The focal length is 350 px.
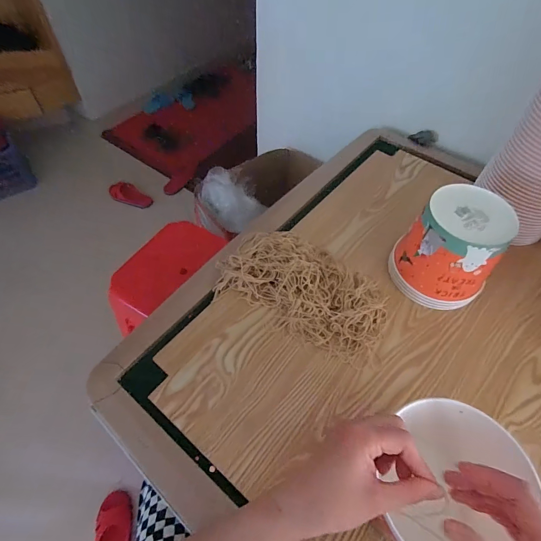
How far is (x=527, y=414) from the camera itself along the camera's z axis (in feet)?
1.679

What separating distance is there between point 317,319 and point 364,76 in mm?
775

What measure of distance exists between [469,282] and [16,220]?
119.6 cm

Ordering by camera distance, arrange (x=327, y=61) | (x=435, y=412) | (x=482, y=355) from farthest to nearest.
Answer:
(x=327, y=61)
(x=482, y=355)
(x=435, y=412)

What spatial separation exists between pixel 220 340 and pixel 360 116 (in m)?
0.834

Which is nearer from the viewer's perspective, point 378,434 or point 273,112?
point 378,434

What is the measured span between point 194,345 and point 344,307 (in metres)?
0.253

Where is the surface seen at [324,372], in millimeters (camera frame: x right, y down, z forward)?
(83, 159, 540)

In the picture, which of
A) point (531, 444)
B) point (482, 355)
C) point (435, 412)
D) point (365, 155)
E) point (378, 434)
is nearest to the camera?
point (378, 434)

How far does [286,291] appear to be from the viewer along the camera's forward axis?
1.910ft

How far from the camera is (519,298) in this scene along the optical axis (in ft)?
2.047

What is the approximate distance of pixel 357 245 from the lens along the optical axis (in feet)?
2.202

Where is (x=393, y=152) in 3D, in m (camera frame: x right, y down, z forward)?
(0.302, -0.290, 0.857)

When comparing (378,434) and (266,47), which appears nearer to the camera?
(378,434)

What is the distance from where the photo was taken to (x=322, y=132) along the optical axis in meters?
1.158

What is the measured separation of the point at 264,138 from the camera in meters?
1.264

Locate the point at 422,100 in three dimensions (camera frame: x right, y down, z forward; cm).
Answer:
(39.5, -44.2, 90.4)

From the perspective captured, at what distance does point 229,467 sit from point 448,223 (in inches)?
18.35

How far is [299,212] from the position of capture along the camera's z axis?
2.487 feet

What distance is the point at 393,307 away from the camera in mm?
611

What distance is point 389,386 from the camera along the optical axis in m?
0.533

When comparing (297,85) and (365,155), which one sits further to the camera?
(297,85)

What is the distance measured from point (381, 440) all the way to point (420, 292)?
1.222 feet
